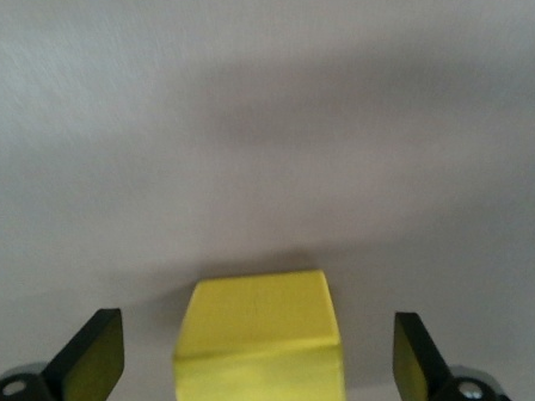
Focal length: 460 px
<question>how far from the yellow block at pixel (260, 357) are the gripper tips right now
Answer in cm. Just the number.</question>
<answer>3.3</answer>
